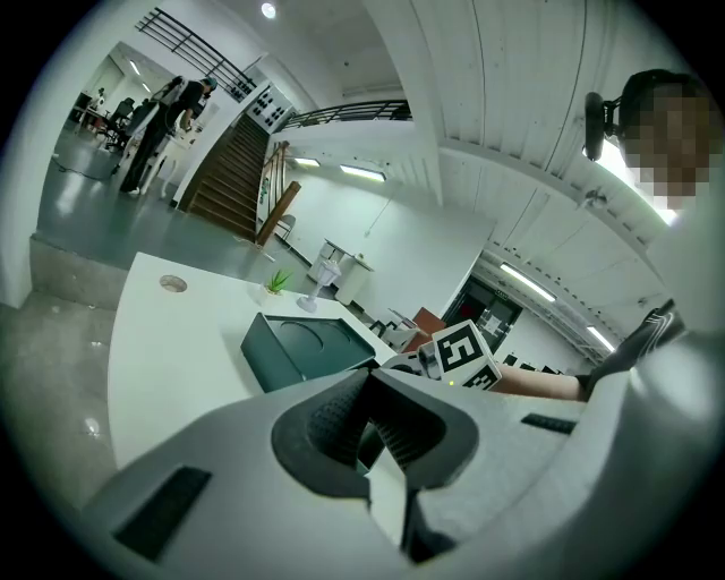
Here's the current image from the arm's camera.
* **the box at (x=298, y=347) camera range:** 25 centimeters
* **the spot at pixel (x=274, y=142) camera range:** 361 centimeters
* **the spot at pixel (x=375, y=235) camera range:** 313 centimeters
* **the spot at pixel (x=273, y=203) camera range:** 292 centimeters
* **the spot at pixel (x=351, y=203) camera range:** 347 centimeters
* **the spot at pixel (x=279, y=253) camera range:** 330 centimeters
